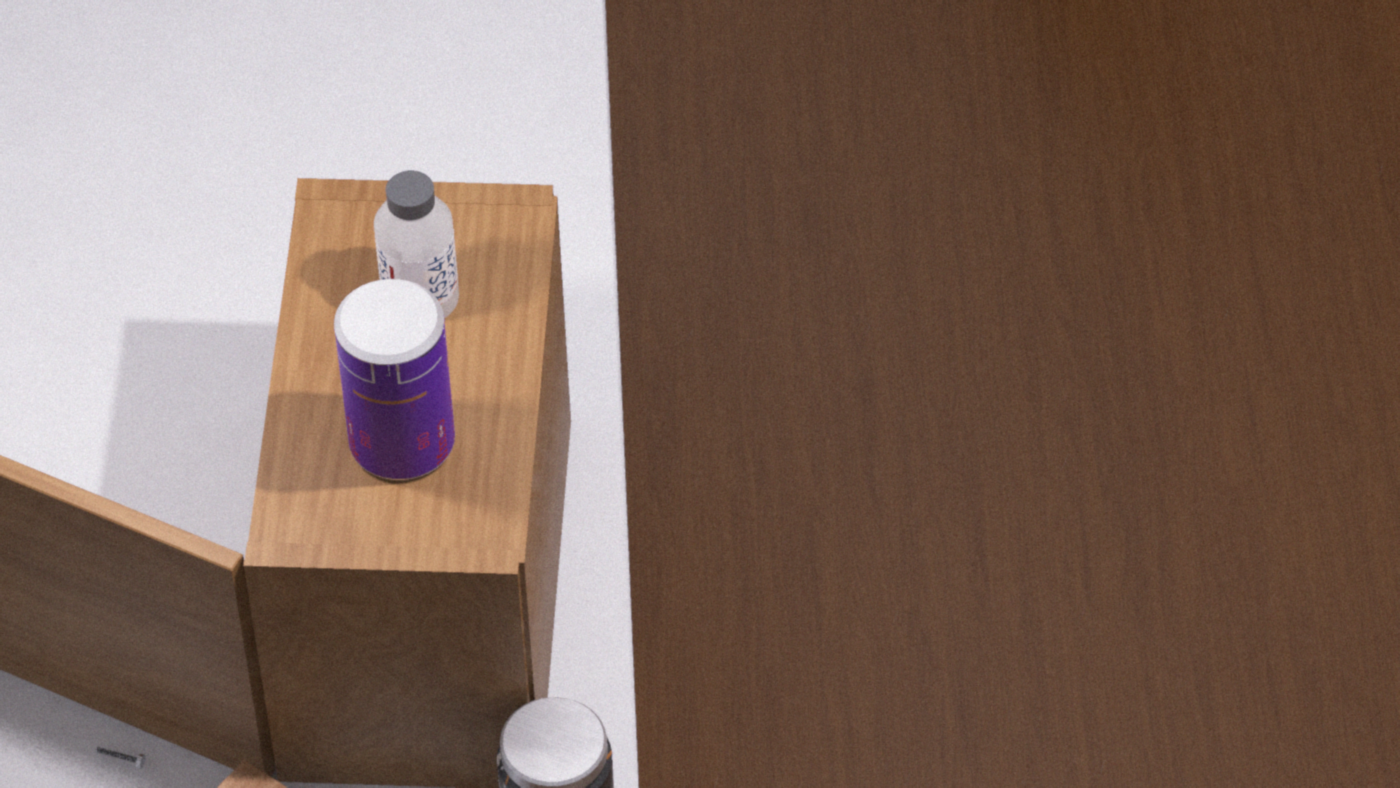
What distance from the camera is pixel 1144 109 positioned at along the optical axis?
4514 millimetres

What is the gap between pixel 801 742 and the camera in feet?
13.28

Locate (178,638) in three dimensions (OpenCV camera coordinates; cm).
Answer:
(-32.8, 15.4, 284.2)

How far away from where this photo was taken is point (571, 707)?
2836 mm

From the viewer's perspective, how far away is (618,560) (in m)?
3.04

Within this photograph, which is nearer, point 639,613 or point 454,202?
point 454,202

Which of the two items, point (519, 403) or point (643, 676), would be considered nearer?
point (519, 403)

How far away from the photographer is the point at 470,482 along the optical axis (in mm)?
2785

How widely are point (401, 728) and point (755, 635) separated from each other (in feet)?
4.15

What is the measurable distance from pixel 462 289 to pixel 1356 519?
1527 mm

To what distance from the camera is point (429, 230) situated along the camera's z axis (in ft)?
9.20

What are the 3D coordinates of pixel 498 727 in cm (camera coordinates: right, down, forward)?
(-12.8, 21.2, 287.2)

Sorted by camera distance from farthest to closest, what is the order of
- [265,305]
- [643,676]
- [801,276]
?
[801,276] > [643,676] > [265,305]

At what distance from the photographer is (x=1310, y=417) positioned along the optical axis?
14.003 feet

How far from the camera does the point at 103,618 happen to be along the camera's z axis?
2869 millimetres

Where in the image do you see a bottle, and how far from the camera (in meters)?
(417, 237), 2.803 meters

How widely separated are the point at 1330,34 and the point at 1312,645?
2.491 ft

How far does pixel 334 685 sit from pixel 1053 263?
5.507 feet
